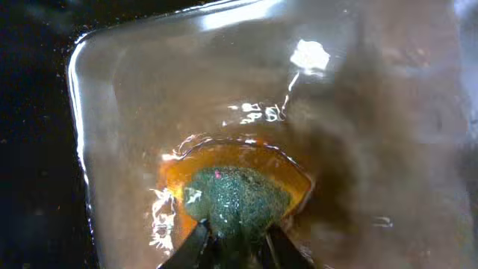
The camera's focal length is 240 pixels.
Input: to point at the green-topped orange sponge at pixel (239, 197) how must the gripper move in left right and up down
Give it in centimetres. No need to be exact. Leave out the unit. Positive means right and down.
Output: (0, -2)
